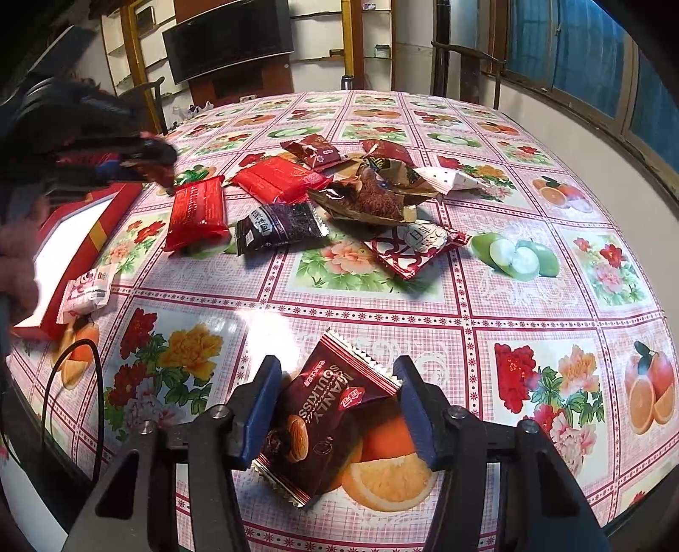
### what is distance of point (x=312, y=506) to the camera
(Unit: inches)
I'd say 3.3 inches.

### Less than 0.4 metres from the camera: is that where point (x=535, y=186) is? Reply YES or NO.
YES

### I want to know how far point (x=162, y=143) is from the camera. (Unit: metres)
It's 0.136 metres away.

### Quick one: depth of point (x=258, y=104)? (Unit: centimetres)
50.9 centimetres from the camera.

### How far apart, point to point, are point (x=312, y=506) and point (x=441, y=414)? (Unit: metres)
About 0.069 metres, straight-line.

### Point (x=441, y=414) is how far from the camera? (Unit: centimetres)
I'd estimate 7.4 centimetres.

